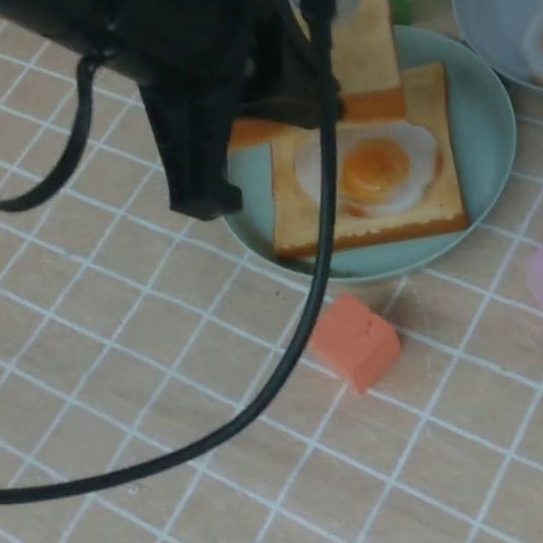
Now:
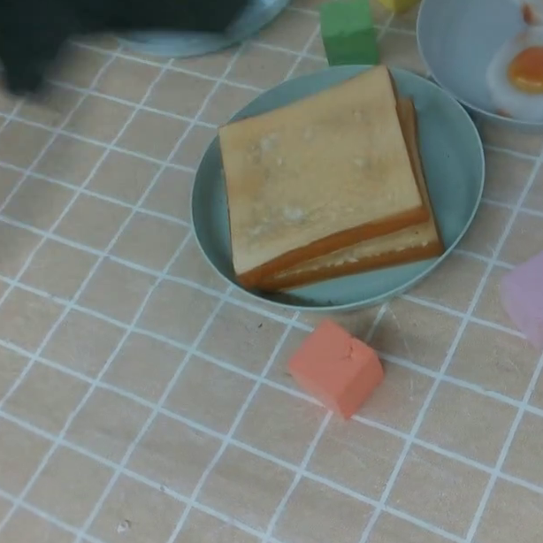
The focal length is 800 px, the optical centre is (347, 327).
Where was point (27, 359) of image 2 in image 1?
[42, 316]
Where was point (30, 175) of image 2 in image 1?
[48, 127]
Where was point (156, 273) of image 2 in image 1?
[174, 235]
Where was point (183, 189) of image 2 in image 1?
hidden
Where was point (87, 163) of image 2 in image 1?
[108, 116]
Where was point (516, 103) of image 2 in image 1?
out of view
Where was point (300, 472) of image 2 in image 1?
[312, 444]
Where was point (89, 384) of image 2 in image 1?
[104, 345]
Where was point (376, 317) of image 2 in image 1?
[396, 290]
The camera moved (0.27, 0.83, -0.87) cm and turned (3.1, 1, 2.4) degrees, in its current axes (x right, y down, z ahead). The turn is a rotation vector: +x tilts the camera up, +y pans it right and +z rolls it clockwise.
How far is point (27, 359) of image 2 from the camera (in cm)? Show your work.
Same point in image 1: (42, 316)
Lens distortion: small
Without the rotation = (42, 316) rotated by (-3.1, -1, -2.4) degrees = (26, 373)
Parallax in y = 373 - 359 = 14 px
Pixels from centre = 373 - 327 = 46 px
Depth = (focal length * move down - pixels from centre * move ahead) / parallax = (800 * 0.83 - 46 * (-0.87)) / 14 = (664 - (-40.02)) / 14 = 704.02 / 14 = 50.3 cm
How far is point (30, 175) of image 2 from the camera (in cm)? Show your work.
Same point in image 1: (48, 127)
Lens distortion: small
Without the rotation = (48, 127) rotated by (-3.1, -1, -2.4) degrees = (28, 184)
Parallax in y = 184 - 175 = 9 px, too small to triangulate
Depth ~ 57.9 cm
